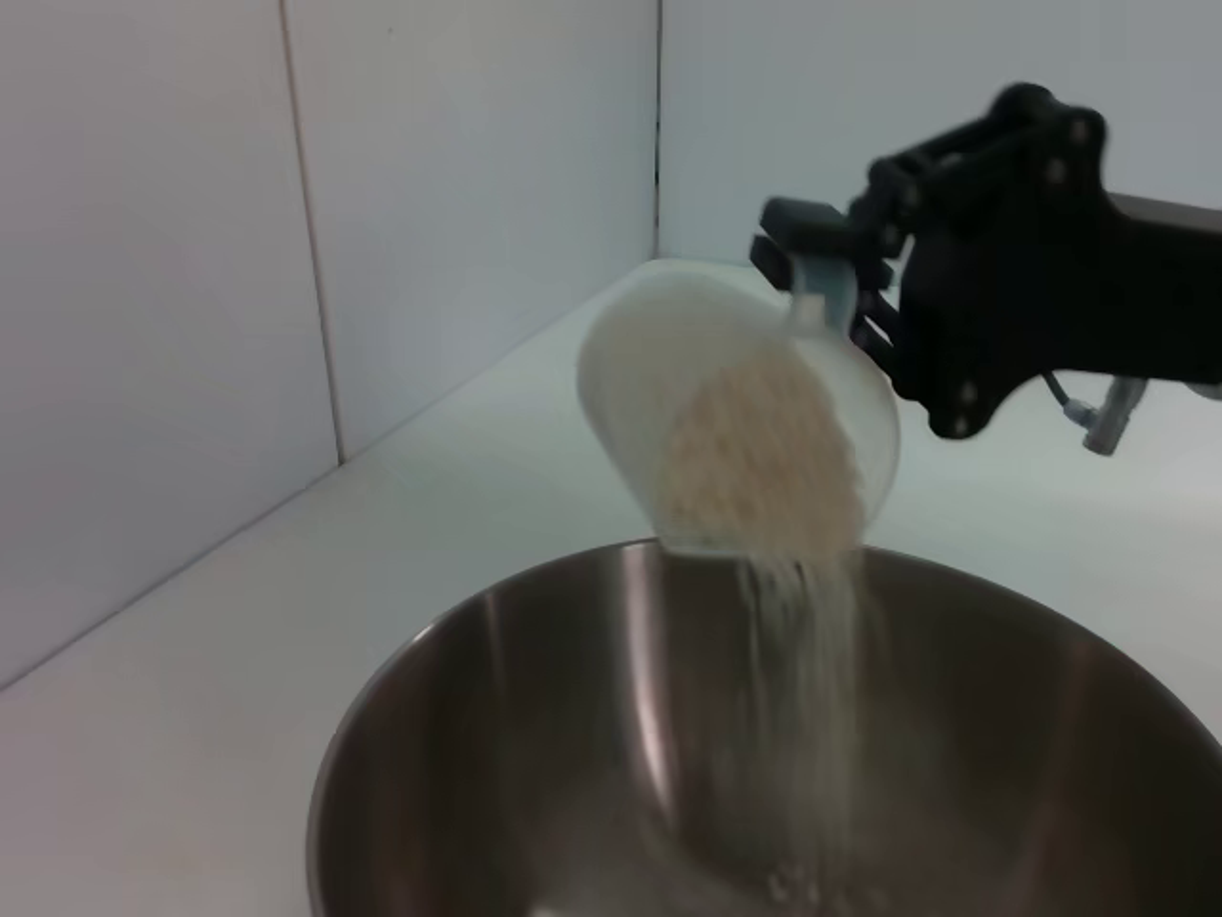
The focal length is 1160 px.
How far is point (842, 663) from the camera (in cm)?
38.6
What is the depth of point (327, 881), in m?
0.260
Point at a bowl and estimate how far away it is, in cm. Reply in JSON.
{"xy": [554, 759], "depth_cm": 36.8}
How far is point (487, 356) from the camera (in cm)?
72.1
